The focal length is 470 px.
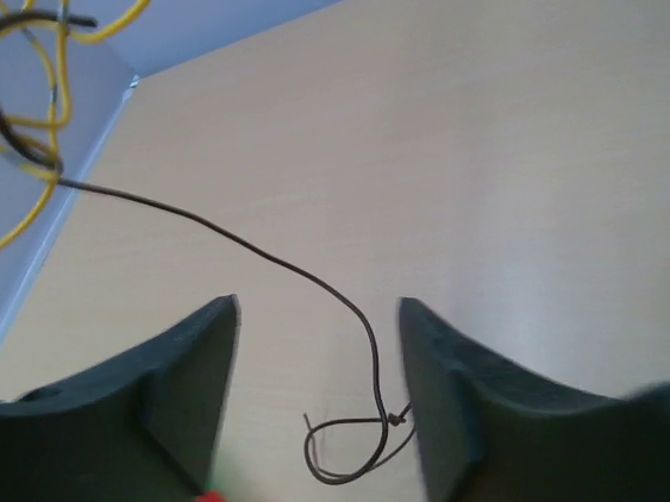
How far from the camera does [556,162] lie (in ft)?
1.011

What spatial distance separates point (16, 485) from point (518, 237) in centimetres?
28.9

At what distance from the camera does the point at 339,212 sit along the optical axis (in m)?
0.381

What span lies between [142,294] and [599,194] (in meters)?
0.398

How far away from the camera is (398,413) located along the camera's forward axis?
0.905 ft

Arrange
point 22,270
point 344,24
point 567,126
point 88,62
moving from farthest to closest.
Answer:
point 88,62 > point 22,270 > point 344,24 > point 567,126

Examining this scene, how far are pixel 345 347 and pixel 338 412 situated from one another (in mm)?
43

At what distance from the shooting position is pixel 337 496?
26.8cm

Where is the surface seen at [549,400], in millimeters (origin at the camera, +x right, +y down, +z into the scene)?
(31, 22, 66)

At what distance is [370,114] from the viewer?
0.423 m

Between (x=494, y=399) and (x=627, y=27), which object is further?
(x=627, y=27)

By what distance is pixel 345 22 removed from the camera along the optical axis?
0.526 meters

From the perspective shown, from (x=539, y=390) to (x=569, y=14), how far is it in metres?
0.394

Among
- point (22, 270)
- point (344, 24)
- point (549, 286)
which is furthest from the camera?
point (22, 270)

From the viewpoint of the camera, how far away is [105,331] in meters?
0.454

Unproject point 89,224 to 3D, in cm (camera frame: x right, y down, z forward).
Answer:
(-30.7, -3.3, 57.9)

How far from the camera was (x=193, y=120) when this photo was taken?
1.910 ft

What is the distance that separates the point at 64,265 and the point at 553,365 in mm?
542

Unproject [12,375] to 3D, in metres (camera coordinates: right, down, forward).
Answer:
(-0.347, 0.134, 0.495)

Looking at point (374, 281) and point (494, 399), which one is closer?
point (494, 399)

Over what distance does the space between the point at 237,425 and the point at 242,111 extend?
1.168ft

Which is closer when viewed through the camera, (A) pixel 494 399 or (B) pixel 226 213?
(A) pixel 494 399

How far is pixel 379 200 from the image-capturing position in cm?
36.7
